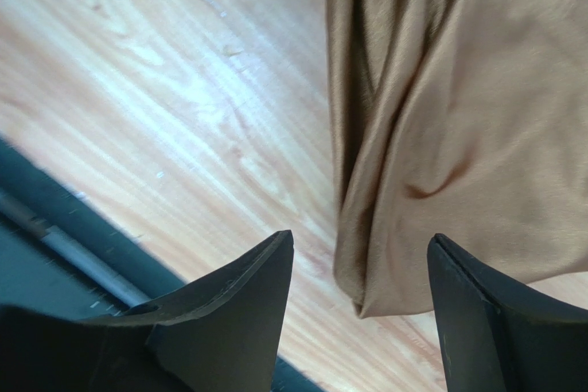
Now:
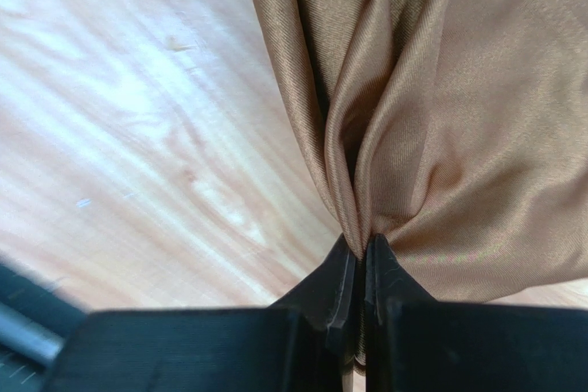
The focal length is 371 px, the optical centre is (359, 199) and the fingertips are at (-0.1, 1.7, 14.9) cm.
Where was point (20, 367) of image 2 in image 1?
[110, 305]
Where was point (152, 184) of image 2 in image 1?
[210, 160]
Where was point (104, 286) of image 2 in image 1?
[172, 242]
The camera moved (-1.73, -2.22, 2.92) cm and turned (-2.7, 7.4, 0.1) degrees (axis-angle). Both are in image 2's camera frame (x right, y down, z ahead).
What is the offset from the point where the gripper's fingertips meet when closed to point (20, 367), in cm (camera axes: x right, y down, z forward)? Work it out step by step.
Same point in image 1: (110, 305)
Lens distortion: small
Corrected for the turn = (110, 305) rotated by (2.7, -7.4, -0.1) degrees = (38, 297)
Shift in y = 297 - 367 = -70 px
Pixels from centre = 297 - 199 = 98 px
Depth = (focal length * move down - pixels from centre * move ahead) / shift = (371 * (-2.22) - 98 * 2.92) / (-70) = (-823.62 - 286.16) / (-70) = -1109.78 / (-70) = 15.9 cm
Right of the camera: about -14.7 cm
Down from the camera: about 7.2 cm
From the fingertips = (right, down, depth) - fingertips = (-14.7, 7.2, 15.9) - (-0.1, 1.7, 14.9) = (-14.6, 5.5, 1.0) cm
Between the fingers? no
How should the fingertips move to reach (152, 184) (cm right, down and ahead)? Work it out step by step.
Same point in image 1: (210, 160)
Lens distortion: small
Corrected for the turn = (210, 160) rotated by (2.7, -7.4, -0.1) degrees = (150, 139)
Shift in y = 139 - 184 = -45 px
Pixels from centre = 139 - 199 = -60 px
Depth = (focal length * move down - pixels from centre * move ahead) / shift = (371 * (-2.22) - (-60) * 2.92) / (-45) = (-823.62 - (-175.2)) / (-45) = -648.42 / (-45) = 14.4 cm
Right of the camera = (x - centre x) * depth / focal length = (152 - 359) * 14.4 / 371 = -8.0 cm
Down from the camera = (y - centre y) * depth / focal length = (184 - 199) * 14.4 / 371 = -0.6 cm
From the fingertips = (right, down, depth) - fingertips = (-8.0, -0.6, 14.4) - (-0.1, 1.7, 14.9) = (-7.9, -2.3, -0.5) cm
Between the fingers? no
